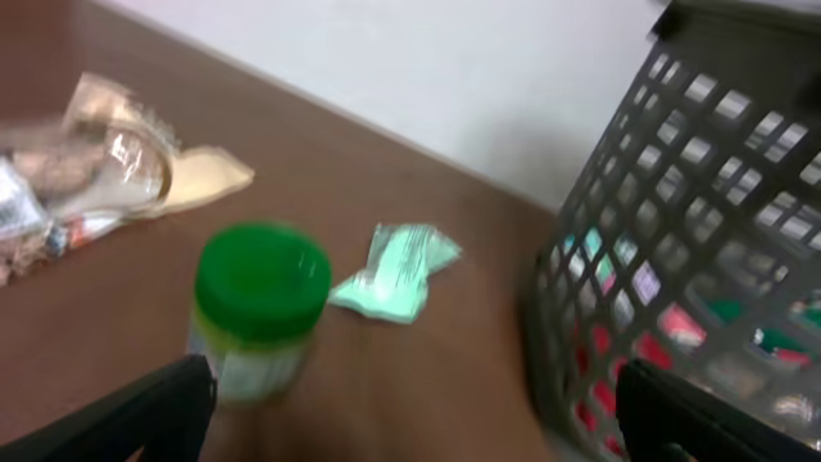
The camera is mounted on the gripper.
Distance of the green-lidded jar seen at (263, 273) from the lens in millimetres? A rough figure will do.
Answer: 208
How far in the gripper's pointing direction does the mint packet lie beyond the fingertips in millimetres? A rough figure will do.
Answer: 215
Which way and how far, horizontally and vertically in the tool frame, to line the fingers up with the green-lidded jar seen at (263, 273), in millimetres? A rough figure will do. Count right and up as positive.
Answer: (-74, -38)
